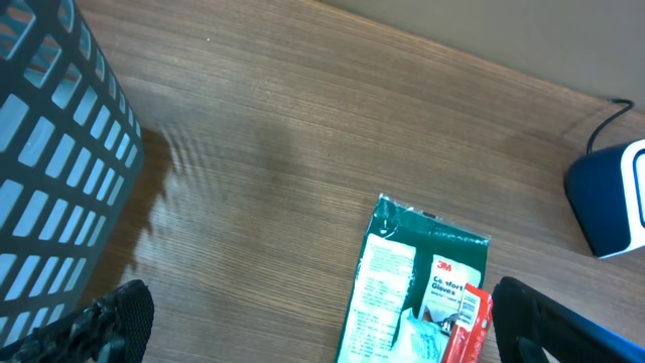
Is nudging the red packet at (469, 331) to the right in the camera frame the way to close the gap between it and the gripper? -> no
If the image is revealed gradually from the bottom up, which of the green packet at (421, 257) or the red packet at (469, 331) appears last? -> the green packet
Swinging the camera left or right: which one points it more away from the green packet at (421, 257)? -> left
